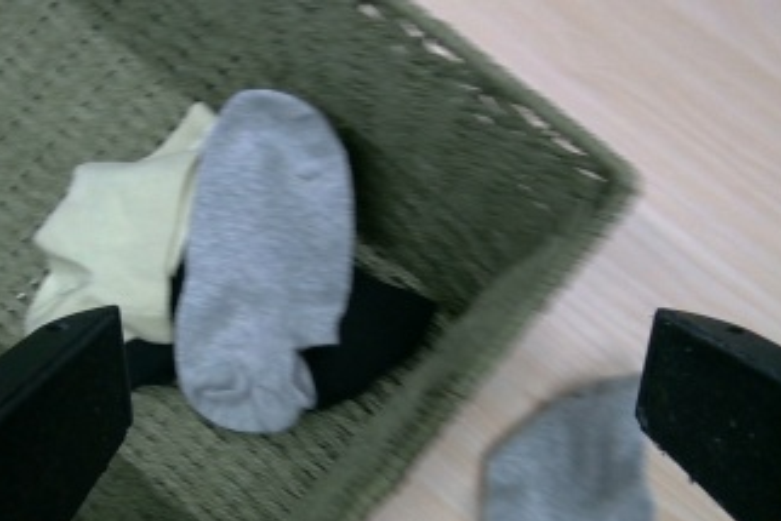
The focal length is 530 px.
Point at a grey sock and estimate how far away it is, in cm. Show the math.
Pixel: (263, 299)
Endpoints: (244, 431), (293, 98)
Size in the image = √((293 - 244)² + (431 - 98)²) = 337 px
Real size ≈ 15.5 cm
Depth = focal length × real size / size in the image = 530 × 15.5 / 337 = 24.4 cm
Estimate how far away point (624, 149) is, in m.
0.279
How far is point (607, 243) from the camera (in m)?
0.275
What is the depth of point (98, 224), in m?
0.252
